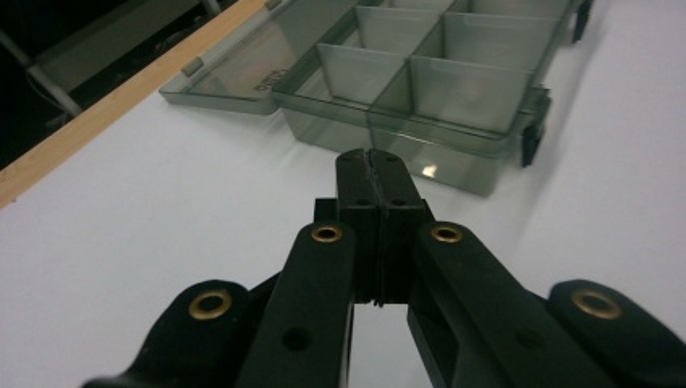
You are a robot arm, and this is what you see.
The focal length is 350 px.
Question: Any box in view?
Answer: yes

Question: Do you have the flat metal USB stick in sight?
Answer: no

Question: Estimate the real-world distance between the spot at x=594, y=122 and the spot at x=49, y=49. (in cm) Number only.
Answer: 170

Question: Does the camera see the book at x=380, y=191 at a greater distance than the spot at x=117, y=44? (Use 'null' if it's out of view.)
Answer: null

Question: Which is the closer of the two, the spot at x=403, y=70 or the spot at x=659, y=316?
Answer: spot at x=659, y=316

